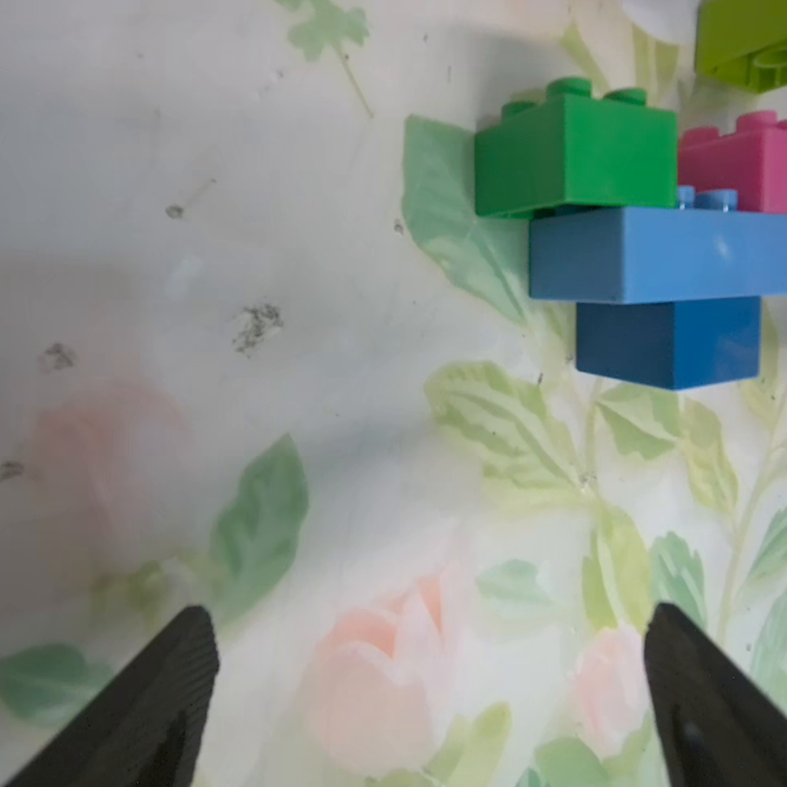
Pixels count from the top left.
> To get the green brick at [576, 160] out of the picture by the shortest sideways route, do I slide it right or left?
right
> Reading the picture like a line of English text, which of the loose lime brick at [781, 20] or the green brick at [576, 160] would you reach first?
the green brick
